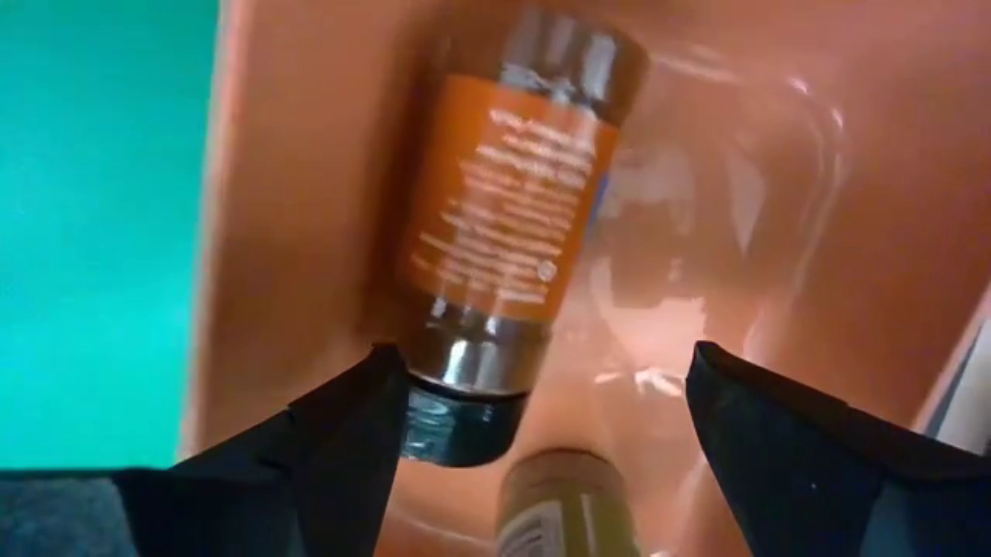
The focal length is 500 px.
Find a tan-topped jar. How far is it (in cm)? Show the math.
Pixel: (561, 503)
Opposite edges: (499, 502), (627, 502)
Span in pixels = 627 - 499 = 128 px
Real span ≈ 4.0 cm
Distance = focal length · real span / span in pixels = 500 · 4.0 / 128 = 15.6 cm
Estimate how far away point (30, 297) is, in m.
0.17
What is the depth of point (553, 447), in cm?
16.8
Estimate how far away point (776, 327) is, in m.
0.15
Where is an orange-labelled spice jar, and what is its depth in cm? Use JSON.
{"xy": [504, 232], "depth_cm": 10.9}
